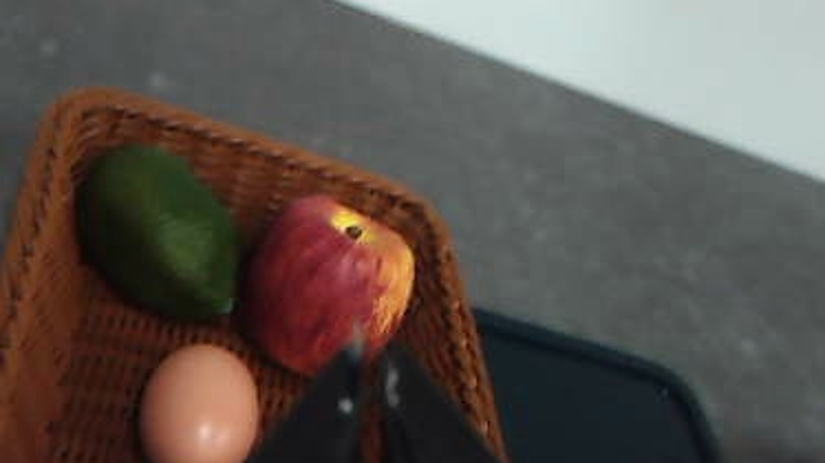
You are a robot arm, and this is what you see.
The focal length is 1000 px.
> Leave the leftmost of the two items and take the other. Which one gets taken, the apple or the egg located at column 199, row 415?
The apple.
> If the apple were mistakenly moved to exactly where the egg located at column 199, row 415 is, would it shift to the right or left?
Left.
